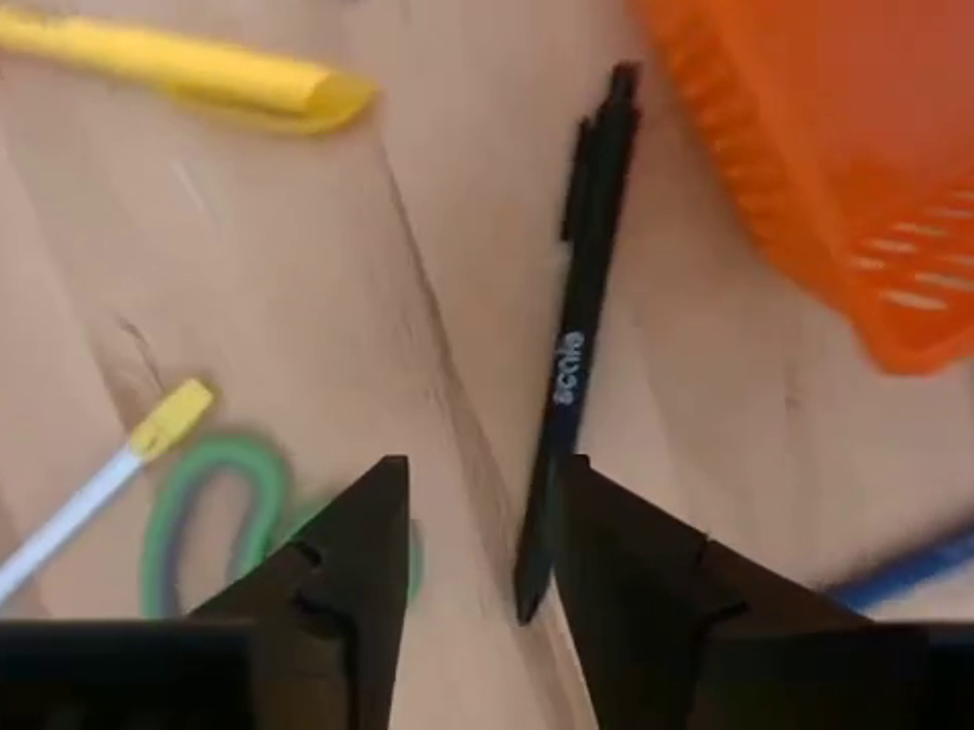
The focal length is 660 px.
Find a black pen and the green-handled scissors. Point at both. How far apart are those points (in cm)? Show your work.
Black pen: pixel (605, 132), depth ≈ 15.8 cm
Green-handled scissors: pixel (240, 455), depth ≈ 17.7 cm
Offset across the image ≈ 12.3 cm
Depth offset = 17.7 - 15.8 = 1.9 cm
Distance = √(offset across the image² + depth offset²) = √(12.3² + 1.9²) = 12.4 cm
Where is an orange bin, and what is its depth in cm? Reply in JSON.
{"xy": [885, 108], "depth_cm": 15.5}
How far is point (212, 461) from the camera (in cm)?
17.7
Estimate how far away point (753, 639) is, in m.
0.05
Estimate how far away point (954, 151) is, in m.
0.16
